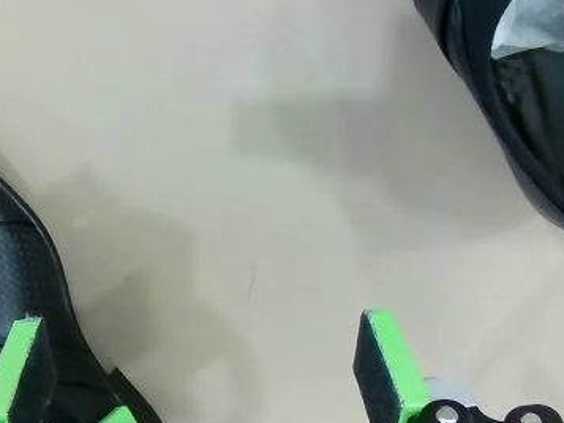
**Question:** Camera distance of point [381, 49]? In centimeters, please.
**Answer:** ~27.0 centimeters

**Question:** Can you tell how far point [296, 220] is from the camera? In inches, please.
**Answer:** ~12.2 inches

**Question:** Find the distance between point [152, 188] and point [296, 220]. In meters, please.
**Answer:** ~0.083 meters

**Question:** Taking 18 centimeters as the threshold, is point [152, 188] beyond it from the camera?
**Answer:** yes

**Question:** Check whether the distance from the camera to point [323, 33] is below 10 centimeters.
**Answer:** no

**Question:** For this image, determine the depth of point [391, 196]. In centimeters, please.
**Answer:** ~29.6 centimeters

